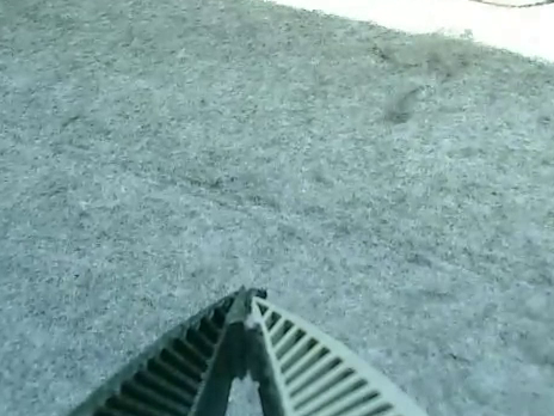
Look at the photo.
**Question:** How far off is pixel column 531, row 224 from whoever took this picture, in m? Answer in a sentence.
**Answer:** The photo places pixel column 531, row 224 at a depth of 0.224 m.

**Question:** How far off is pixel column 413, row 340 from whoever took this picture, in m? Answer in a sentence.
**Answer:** The photo places pixel column 413, row 340 at a depth of 0.198 m.

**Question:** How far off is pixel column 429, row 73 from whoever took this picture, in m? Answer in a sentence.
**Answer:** The photo places pixel column 429, row 73 at a depth of 0.280 m.

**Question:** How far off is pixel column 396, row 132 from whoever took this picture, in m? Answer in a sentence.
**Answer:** The photo places pixel column 396, row 132 at a depth of 0.257 m.

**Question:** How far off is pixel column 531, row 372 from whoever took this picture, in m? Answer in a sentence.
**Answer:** The photo places pixel column 531, row 372 at a depth of 0.189 m.

